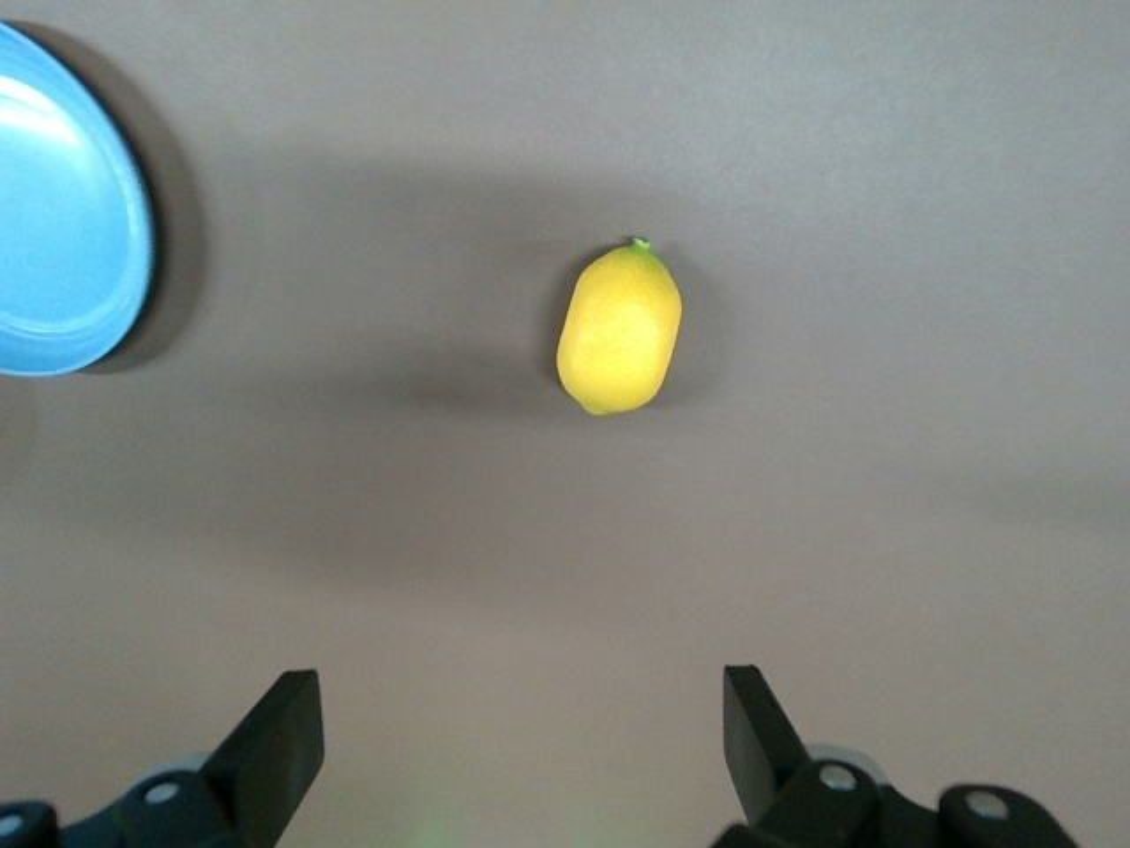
the lemon at (x=620, y=331) distance from the empty blue plate at (x=62, y=230) ... 33.7 centimetres
physical length of the lemon at (x=620, y=331) ... 9.2 centimetres
camera-to-empty blue plate at (x=62, y=230) distance ... 39.8 centimetres
the lemon at (x=620, y=331) grip opening ... 5.5 centimetres
